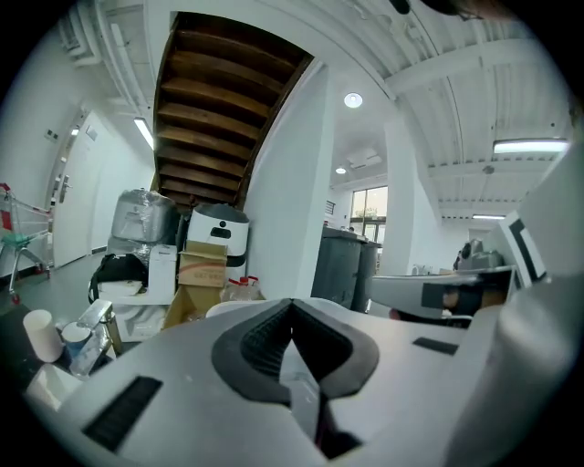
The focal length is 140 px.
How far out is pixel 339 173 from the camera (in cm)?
663.7

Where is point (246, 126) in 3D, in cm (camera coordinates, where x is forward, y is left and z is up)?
(126.0, 48.9, 117.9)

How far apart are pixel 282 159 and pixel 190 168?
56.77 inches

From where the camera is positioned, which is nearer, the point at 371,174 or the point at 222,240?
the point at 222,240

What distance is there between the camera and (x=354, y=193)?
23.438 ft

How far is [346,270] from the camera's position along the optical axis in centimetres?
97.8

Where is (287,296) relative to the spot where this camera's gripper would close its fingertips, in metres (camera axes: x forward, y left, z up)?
(0.563, 0.024, -0.281)

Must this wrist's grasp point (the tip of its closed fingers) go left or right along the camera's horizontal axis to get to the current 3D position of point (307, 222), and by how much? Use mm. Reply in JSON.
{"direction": "right", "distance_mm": 71}

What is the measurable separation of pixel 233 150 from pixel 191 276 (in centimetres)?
146.8

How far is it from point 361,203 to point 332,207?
65.55 inches

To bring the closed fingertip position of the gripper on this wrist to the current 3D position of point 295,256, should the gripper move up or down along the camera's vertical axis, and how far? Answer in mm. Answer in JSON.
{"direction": "down", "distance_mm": 68}

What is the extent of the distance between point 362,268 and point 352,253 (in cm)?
36.0

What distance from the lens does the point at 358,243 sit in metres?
1.057

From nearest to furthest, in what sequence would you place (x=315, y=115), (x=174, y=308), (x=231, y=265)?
(x=174, y=308) < (x=315, y=115) < (x=231, y=265)

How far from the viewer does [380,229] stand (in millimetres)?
5686

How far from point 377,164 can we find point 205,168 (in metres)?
6.682

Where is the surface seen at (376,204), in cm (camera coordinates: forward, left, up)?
(603.7, -418.4, 136.2)

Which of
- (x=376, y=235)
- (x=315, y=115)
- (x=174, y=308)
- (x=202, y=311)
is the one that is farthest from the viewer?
(x=376, y=235)

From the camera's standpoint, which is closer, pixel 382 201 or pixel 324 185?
pixel 324 185

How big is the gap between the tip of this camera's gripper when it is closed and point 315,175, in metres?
0.643

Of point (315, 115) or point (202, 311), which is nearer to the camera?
point (315, 115)

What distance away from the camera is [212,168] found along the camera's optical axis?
1550mm

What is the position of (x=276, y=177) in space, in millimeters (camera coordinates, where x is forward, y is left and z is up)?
(1127, 128, 474)

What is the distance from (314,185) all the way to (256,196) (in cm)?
110.2

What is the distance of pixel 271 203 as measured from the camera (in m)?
1.111

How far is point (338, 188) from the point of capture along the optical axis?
678.4cm

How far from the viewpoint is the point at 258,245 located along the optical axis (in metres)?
1.205
